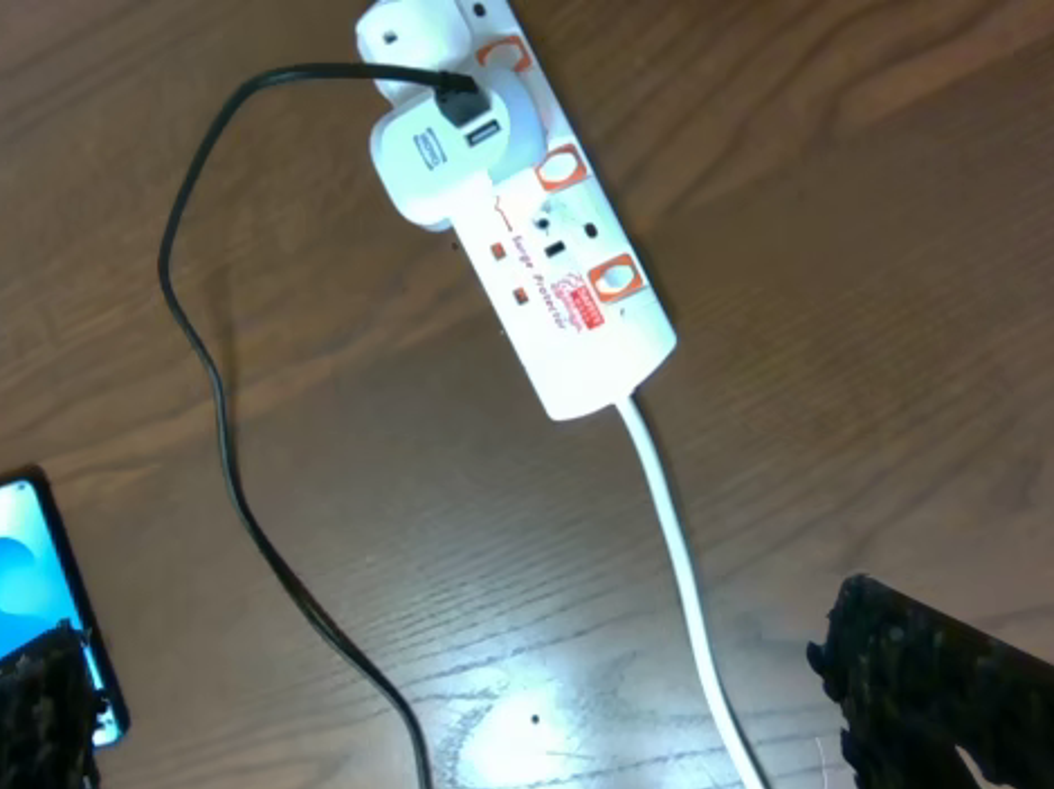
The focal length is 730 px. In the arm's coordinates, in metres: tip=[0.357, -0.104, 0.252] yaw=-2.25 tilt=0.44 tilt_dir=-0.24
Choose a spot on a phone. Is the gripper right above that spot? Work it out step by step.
Phone: at (1, 529)
Spot straight below the gripper: (538, 456)
Gap right in the image ≈ -0.296 m
Gap up in the image ≈ -0.049 m
Image right, in the arm's axes = (cos(yaw), sin(yaw)) = (cos(-2.25), sin(-2.25)) = (-0.628, -0.778)
Image up, in the arm's axes = (-sin(yaw), cos(yaw)) = (0.778, -0.628)
Move = gap right × image right + gap up × image up = -0.296 × (-0.628, -0.778) + (-0.049) × (0.778, -0.628) = (0.148, 0.261) m
New position = tip + move = (0.357, -0.104) + (0.148, 0.261) = (0.505, 0.157) m
Distance to move = √(0.148² + 0.261²) = 0.300 m
Lined up (within 0.02 m)? 0.300 ≥ 0.02, so no
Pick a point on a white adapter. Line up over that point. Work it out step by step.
White adapter: at (486, 169)
Spot straight below the gripper: (538, 456)
Gap right in the image ≈ -0.018 m
Gap up in the image ≈ 0.119 m
Image right, in the arm's axes = (cos(yaw), sin(yaw)) = (cos(-2.25), sin(-2.25)) = (-0.628, -0.778)
Image up, in the arm's axes = (-sin(yaw), cos(yaw)) = (0.778, -0.628)
Move = gap right × image right + gap up × image up = -0.018 × (-0.628, -0.778) + 0.119 × (0.778, -0.628) = (0.104, -0.061) m
New position = tip + move = (0.357, -0.104) + (0.104, -0.061) = (0.461, -0.165) m
Distance to move = √(0.104² + (-0.061)²) = 0.121 m
Lined up before moving (within 0.02 m)? 0.121 ≥ 0.02, so no
